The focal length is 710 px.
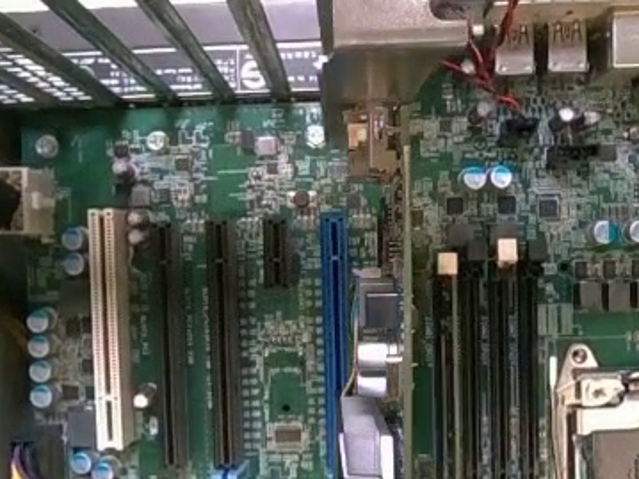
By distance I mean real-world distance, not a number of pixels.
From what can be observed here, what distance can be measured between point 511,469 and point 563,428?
0.94 inches

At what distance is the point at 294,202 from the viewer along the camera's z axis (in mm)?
255

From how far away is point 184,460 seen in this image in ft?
0.83

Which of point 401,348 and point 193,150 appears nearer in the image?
point 401,348

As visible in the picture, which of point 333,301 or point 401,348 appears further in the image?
point 333,301

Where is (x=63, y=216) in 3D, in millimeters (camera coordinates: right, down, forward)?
(-94, -8, 259)

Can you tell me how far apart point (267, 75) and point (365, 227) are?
63 millimetres

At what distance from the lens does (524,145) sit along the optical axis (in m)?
0.25

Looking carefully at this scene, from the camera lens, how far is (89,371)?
256 millimetres

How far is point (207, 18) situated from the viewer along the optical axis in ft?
0.59

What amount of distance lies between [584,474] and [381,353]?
133mm

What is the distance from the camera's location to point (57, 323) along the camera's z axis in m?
0.26

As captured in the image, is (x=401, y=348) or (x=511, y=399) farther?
(x=511, y=399)

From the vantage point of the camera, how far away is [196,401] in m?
0.26

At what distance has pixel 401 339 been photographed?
16.3 centimetres

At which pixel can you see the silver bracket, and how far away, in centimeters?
[378, 25], 12.9 centimeters

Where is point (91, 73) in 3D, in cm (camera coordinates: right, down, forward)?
(-7.0, -5.1, 22.0)
